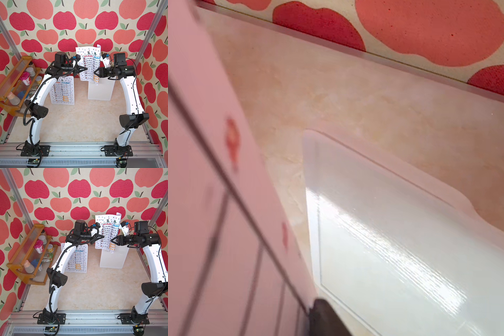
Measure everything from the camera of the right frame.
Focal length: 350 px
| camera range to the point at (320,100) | 565 millimetres |
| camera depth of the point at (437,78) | 569 millimetres |
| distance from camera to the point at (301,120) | 556 millimetres |
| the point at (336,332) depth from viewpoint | 90 millimetres |
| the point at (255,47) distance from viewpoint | 615 millimetres |
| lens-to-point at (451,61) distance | 558 millimetres |
